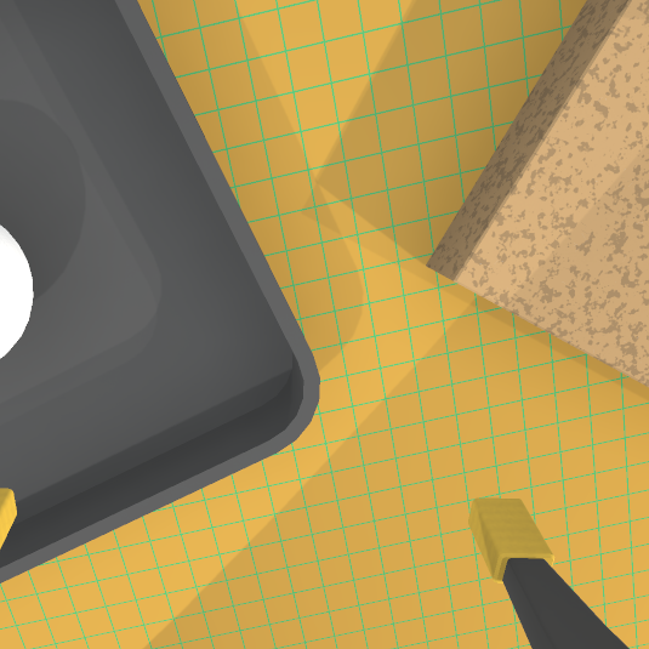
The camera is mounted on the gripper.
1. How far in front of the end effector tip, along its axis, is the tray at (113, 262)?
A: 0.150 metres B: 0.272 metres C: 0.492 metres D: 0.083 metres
A
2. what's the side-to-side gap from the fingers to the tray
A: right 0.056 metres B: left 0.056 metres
B
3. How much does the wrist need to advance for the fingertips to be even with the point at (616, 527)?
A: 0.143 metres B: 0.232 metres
A
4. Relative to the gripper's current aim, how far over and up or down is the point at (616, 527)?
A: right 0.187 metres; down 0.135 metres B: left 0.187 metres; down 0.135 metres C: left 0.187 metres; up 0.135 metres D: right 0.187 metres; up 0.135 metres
A
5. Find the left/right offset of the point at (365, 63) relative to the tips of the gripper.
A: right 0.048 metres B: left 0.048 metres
A
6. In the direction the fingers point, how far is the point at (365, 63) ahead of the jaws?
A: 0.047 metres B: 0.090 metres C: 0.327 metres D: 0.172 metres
D
